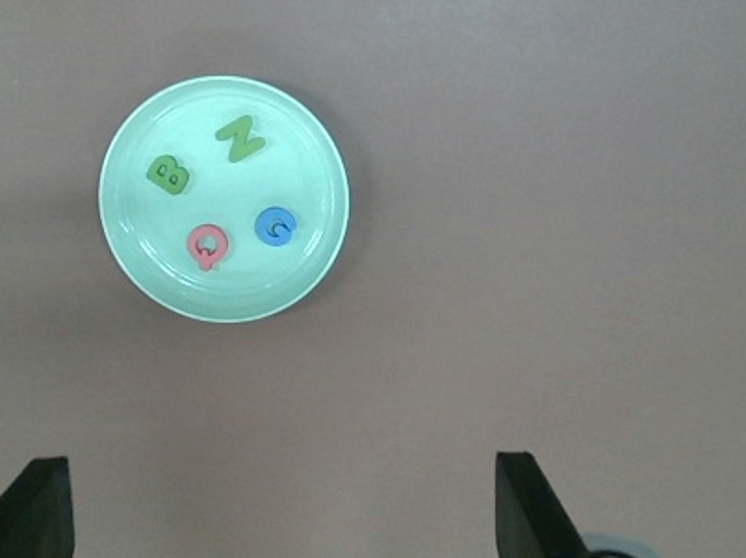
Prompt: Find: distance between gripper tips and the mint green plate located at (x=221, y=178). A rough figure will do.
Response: about 44 cm

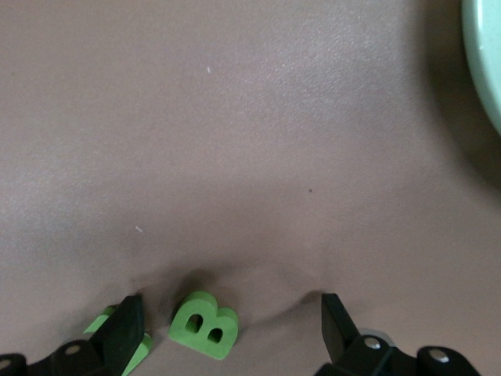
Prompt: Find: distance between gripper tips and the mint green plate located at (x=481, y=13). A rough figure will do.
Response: about 17 cm

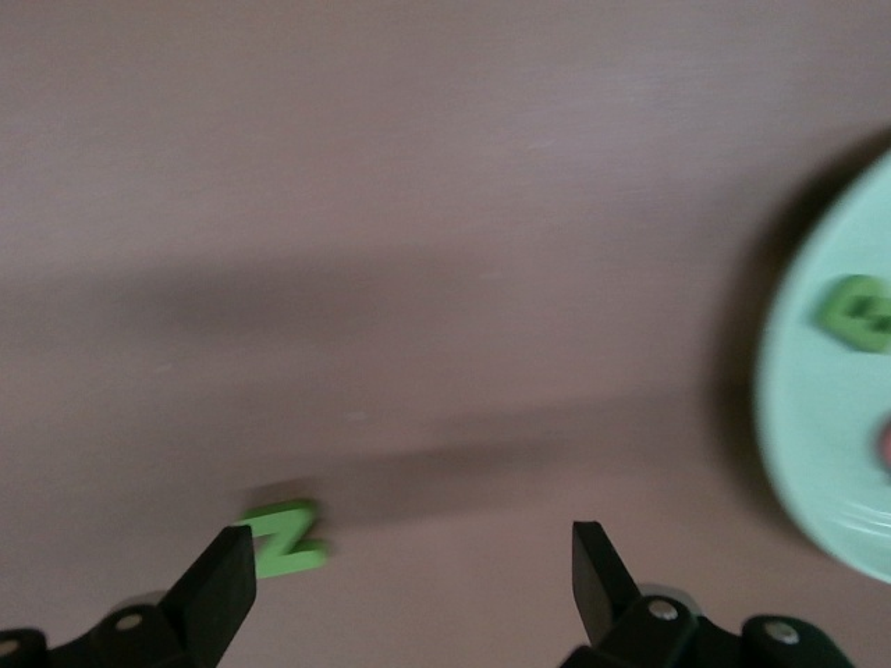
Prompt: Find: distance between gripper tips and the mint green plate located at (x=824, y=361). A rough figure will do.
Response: about 18 cm

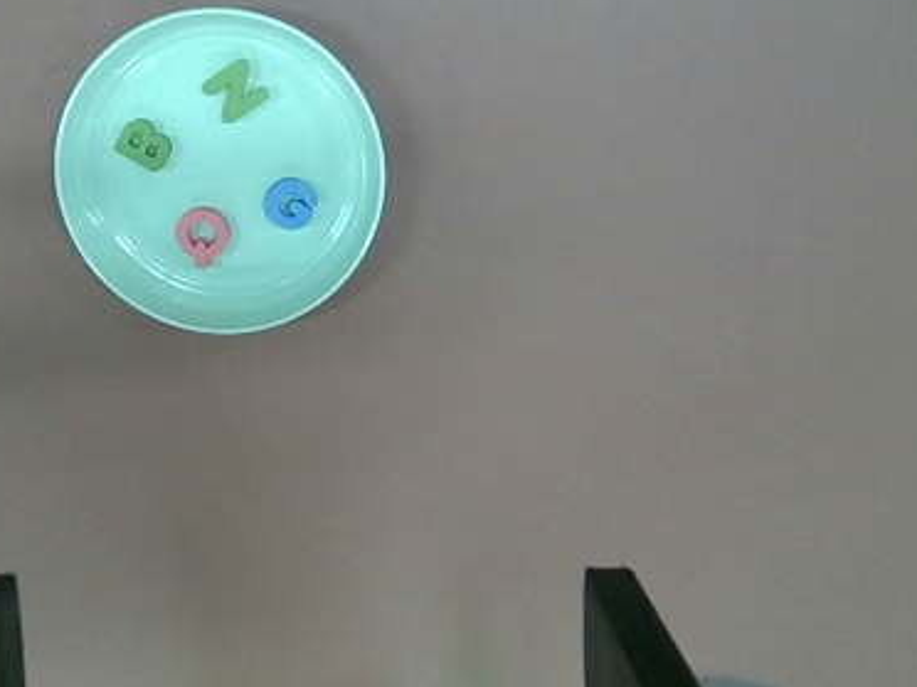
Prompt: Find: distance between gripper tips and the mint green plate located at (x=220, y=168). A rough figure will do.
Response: about 45 cm

